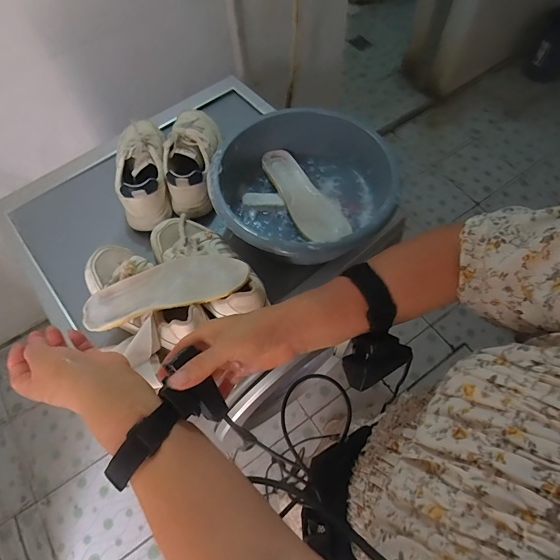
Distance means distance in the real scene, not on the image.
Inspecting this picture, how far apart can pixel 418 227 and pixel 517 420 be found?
1.59 m

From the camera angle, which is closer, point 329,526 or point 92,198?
point 329,526

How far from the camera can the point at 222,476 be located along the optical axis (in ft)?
0.99

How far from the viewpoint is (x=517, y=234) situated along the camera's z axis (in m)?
0.30

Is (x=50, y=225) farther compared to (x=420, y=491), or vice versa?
(x=50, y=225)

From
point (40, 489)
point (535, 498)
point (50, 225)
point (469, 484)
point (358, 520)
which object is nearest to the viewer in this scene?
point (535, 498)

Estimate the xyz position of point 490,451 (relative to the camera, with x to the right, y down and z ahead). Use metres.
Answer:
(0.140, 0.114, 0.243)

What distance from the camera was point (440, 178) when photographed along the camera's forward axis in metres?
1.83

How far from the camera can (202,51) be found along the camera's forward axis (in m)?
1.11

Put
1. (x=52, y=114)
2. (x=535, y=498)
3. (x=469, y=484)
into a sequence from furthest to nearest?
(x=52, y=114) → (x=469, y=484) → (x=535, y=498)

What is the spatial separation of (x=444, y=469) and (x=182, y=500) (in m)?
0.20

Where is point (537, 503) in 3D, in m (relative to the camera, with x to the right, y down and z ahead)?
(0.143, 0.124, 0.203)

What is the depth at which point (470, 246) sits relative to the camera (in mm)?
334

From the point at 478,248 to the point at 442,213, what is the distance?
1.58m

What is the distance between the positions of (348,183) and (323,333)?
41.8 cm

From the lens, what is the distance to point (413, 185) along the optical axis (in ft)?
5.89

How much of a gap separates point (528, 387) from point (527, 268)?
0.302 feet

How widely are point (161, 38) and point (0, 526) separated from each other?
1.59m

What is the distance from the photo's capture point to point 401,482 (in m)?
0.28

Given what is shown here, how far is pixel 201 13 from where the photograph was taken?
3.377ft

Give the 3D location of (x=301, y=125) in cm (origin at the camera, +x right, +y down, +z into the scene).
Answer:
(4.0, -28.4, 67.2)

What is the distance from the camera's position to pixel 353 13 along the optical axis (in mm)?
2291

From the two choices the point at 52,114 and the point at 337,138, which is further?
the point at 52,114
